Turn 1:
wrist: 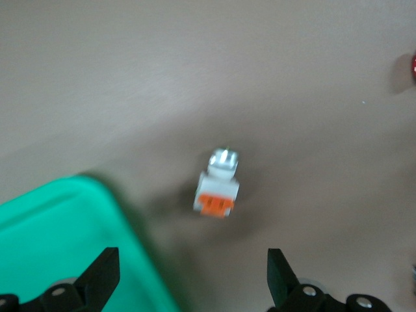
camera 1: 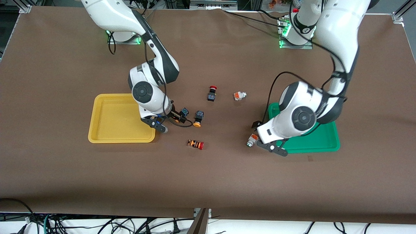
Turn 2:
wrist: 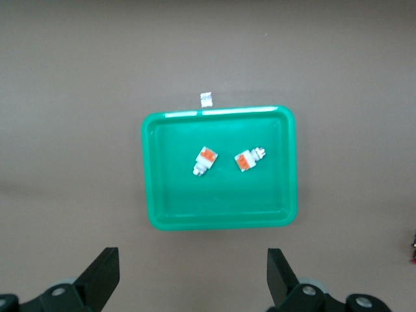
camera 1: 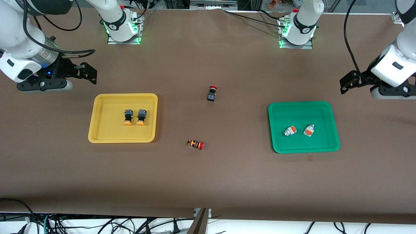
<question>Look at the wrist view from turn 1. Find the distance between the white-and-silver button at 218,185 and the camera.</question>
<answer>about 24.9 centimeters</answer>
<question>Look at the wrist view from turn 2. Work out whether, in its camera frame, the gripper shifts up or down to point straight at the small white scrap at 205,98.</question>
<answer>up</answer>
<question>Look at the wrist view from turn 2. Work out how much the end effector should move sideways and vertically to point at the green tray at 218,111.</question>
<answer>right 2.7 centimeters; up 13.0 centimeters</answer>
